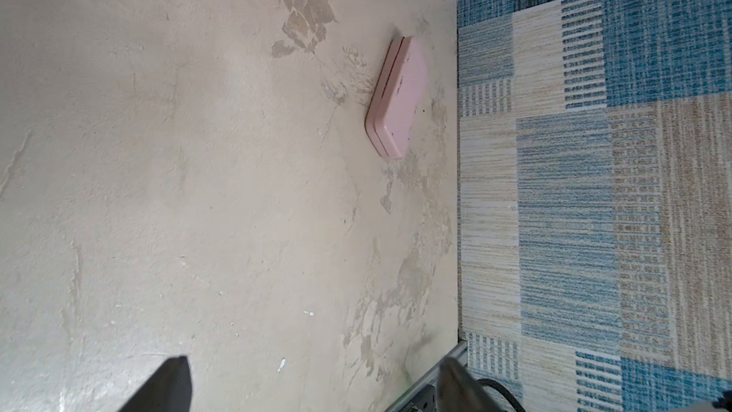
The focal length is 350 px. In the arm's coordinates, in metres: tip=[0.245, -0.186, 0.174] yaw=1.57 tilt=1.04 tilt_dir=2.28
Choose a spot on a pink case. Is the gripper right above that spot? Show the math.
Pink case: pixel (403, 81)
Spot straight below the gripper: (85, 302)
Offset right in the picture ≈ 0.330 m
Offset up in the picture ≈ 0.209 m
Picture right, in the arm's axes = (cos(yaw), sin(yaw)) = (cos(1.57), sin(1.57)) = (0.001, 1.000)
Picture up, in the arm's axes = (-sin(yaw), cos(yaw)) = (-1.000, 0.001)
Move = offset right × picture right + offset up × picture up = 0.330 × (0.001, 1.000) + 0.209 × (-1.000, 0.001) = (-0.209, 0.330) m
Goal = tip + move = (0.245, -0.186) + (-0.209, 0.330) = (0.036, 0.144) m
Distance to move = √((-0.209)² + 0.330²) = 0.391 m
Lined up (within 0.02 m)? 0.391 ≥ 0.02, so no
